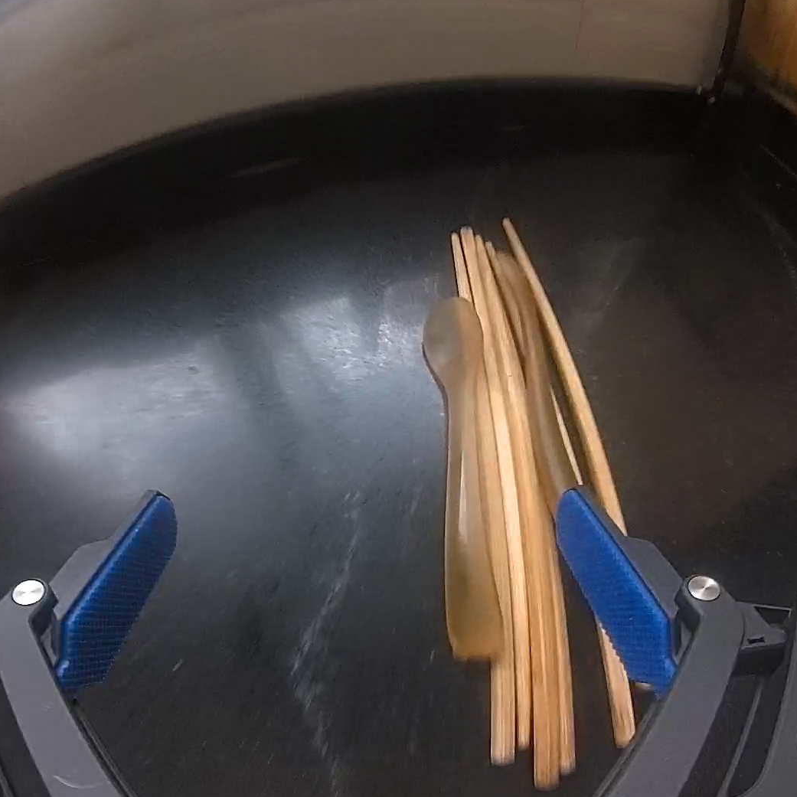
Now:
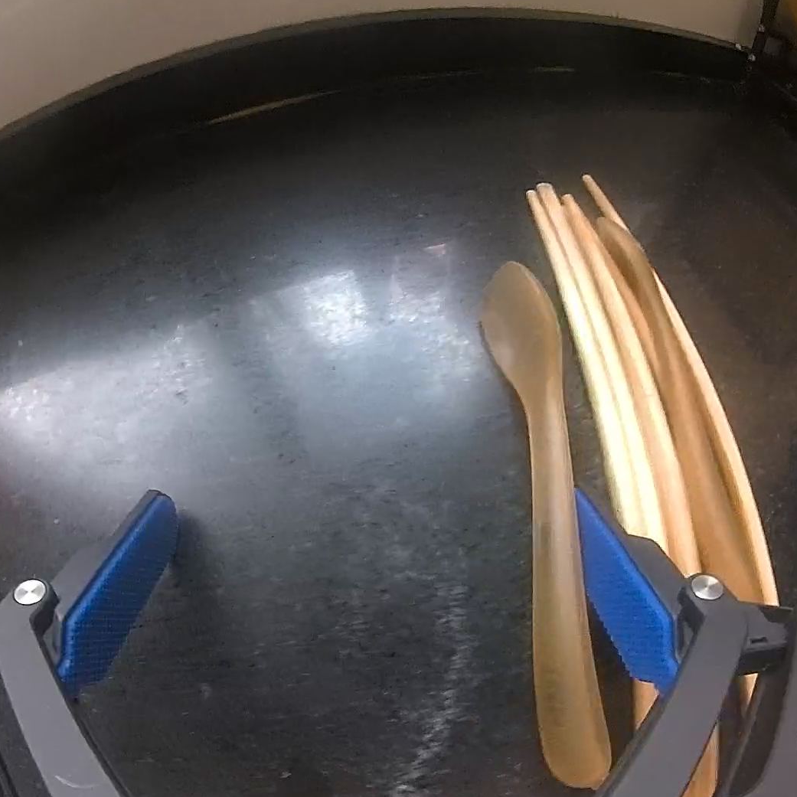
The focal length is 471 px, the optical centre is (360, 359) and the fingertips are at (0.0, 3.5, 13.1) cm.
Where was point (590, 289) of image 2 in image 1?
[486, 316]
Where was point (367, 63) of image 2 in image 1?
[353, 130]
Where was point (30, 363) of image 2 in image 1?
[65, 368]
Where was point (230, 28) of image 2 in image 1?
[245, 102]
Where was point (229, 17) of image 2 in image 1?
[246, 91]
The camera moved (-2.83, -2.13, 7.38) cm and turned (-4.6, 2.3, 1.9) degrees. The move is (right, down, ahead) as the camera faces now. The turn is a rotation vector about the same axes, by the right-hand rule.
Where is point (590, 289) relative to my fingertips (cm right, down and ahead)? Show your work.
Match in image 1: (486, 316)
Lens distortion: too large to triangulate
Depth ≈ 14.3 cm
Right of the camera ≈ 7.7 cm
Down from the camera ≈ -2.3 cm
Offset = (right, down, depth) - fingertips = (7.7, -2.3, 14.3) - (0.0, 3.5, 13.1) = (7.7, -5.8, 1.2) cm
Between the fingers? no
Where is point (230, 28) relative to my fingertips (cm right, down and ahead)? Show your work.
Match in image 1: (245, 102)
Lens distortion: too large to triangulate
Depth ≈ 19.6 cm
Right of the camera ≈ -6.9 cm
Down from the camera ≈ -17.4 cm
Offset = (right, down, depth) - fingertips = (-6.9, -17.4, 19.6) - (0.0, 3.5, 13.1) = (-6.9, -20.9, 6.5) cm
Between the fingers? no
